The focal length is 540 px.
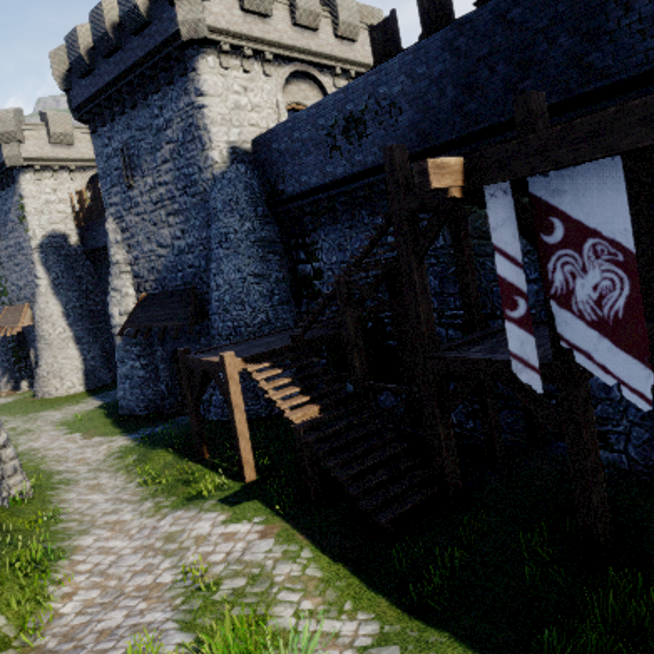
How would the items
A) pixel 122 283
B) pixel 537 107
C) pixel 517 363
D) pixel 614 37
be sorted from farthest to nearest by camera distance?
pixel 122 283 → pixel 614 37 → pixel 537 107 → pixel 517 363

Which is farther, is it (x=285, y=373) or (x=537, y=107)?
(x=285, y=373)

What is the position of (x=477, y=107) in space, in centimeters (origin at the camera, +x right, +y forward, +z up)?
(343, 1142, 502)

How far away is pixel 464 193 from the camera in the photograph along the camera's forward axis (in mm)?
6342

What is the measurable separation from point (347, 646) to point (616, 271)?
19.4 feet

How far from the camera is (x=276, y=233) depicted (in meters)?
20.2

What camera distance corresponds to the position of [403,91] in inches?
517

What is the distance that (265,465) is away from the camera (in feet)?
47.9

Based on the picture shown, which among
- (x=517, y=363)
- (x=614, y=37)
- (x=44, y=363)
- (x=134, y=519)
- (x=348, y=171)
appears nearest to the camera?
(x=517, y=363)

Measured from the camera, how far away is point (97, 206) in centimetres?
3241

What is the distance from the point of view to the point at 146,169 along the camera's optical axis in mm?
22717

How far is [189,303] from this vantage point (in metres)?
21.4

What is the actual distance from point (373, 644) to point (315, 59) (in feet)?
69.8

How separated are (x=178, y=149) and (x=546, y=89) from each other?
589 inches

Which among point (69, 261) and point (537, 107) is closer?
point (537, 107)

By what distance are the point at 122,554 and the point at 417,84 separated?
12.3m

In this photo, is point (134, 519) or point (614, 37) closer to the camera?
point (614, 37)

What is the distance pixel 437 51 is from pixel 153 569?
40.9 feet

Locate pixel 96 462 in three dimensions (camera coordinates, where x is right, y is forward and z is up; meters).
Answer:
(-7.66, 19.55, -4.38)

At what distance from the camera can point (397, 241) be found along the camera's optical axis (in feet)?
34.2

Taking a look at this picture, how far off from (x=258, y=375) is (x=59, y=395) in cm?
2565

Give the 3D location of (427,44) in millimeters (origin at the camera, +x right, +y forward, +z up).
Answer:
(2443, 12153, 6921)

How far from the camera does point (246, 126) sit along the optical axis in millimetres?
19972
